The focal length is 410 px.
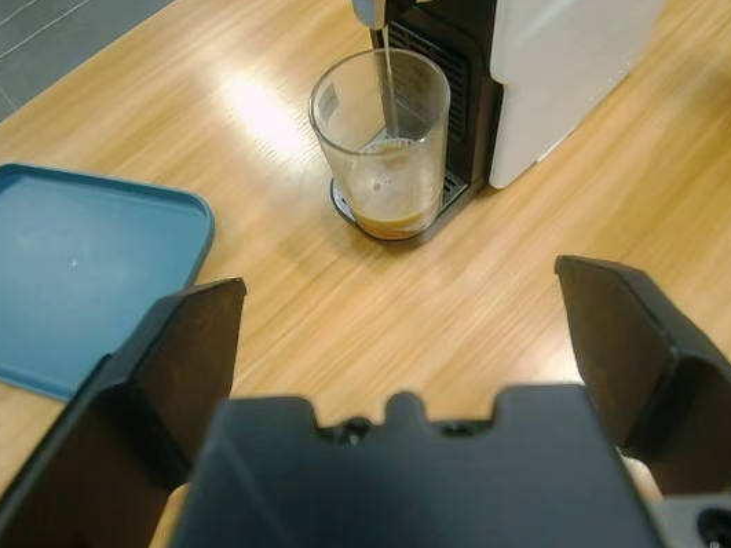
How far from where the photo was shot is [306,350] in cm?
27.7

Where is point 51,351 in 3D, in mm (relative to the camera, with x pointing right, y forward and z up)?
(-225, 305, -56)

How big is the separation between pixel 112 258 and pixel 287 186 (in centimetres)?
14.5

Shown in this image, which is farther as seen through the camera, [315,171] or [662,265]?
[315,171]

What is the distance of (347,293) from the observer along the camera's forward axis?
0.29 m

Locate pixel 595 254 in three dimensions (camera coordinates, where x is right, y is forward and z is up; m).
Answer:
(0.158, 0.273, 0.014)

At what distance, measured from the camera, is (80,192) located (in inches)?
14.57

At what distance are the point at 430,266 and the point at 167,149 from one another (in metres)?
0.26

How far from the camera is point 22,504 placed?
54mm

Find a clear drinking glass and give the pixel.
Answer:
(383,139)

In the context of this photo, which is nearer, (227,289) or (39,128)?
(227,289)

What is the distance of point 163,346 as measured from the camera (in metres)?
0.08

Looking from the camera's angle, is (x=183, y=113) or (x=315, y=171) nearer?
(x=315, y=171)

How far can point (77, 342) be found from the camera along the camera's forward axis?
305 mm

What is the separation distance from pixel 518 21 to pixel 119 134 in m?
0.36

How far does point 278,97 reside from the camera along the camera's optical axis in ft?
1.27

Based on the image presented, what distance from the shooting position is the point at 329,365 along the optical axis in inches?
10.61

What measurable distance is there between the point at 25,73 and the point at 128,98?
1.85m
